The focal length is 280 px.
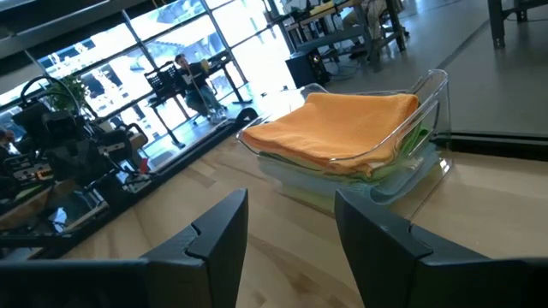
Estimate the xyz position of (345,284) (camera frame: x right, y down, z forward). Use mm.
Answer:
(67, 121, 256)

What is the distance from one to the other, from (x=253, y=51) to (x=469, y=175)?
151.29 inches

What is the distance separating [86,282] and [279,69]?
4136 mm

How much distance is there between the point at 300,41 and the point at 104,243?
3.50 metres

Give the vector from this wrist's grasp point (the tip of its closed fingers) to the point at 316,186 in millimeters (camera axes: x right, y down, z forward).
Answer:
(41, 21, 217)

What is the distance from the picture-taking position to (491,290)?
0.04m

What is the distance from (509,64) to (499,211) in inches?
99.95

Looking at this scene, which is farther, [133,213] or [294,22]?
[294,22]

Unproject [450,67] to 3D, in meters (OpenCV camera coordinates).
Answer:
(1.635, -0.790, 2.528)

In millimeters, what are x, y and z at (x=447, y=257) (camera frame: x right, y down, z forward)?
(38, 23, 60)

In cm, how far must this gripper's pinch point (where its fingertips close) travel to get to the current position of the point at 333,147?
21.5

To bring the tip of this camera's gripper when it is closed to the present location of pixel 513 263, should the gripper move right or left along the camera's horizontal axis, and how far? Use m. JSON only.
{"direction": "right", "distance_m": 0.024}

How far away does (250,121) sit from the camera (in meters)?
0.83

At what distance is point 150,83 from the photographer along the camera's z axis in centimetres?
347.7

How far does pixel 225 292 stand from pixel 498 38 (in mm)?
3307

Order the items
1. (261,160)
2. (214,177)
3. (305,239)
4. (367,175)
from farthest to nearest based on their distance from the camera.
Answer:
(214,177), (261,160), (305,239), (367,175)

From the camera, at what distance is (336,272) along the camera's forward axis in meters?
0.27

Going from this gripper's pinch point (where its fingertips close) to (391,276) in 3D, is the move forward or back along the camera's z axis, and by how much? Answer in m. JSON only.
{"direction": "back", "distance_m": 0.039}

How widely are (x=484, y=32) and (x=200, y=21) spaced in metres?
3.23

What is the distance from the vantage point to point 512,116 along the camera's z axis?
1.60m

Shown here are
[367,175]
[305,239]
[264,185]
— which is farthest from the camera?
[264,185]

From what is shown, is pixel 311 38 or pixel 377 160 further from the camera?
pixel 311 38

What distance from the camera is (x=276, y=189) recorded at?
1.470 feet

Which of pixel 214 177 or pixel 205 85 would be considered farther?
pixel 205 85

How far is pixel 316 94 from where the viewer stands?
44.2 cm

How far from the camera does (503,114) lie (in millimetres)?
1654

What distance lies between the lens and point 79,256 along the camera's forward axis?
571 millimetres
